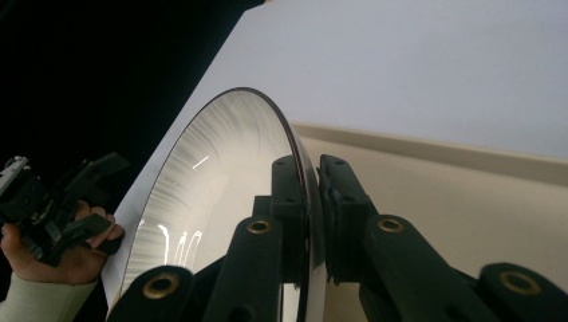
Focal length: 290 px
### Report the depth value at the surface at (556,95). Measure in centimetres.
14.5

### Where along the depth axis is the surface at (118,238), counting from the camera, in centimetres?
41.0

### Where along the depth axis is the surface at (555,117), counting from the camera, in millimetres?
141

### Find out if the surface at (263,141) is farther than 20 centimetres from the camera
No.

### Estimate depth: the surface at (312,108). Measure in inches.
10.6

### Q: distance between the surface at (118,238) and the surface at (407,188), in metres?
0.400

